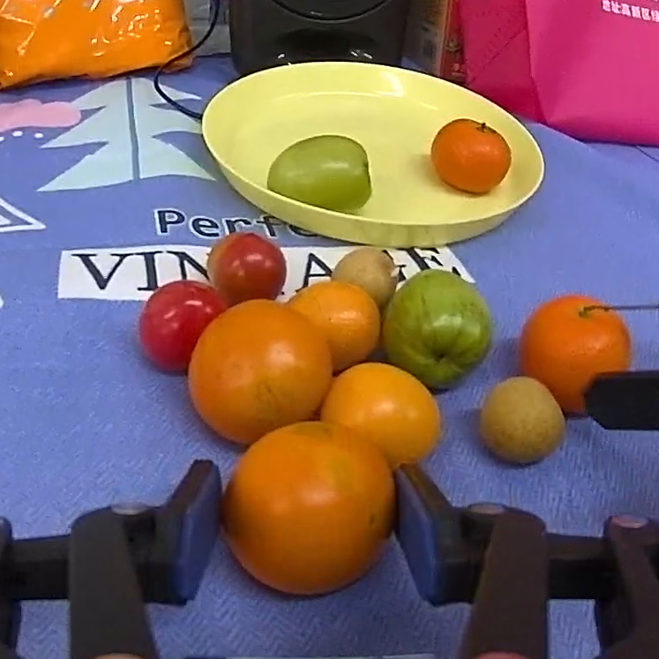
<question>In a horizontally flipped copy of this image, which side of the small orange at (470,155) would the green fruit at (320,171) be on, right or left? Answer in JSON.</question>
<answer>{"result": "right"}</answer>
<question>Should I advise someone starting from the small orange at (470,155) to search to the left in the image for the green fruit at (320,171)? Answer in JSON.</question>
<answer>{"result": "yes"}</answer>
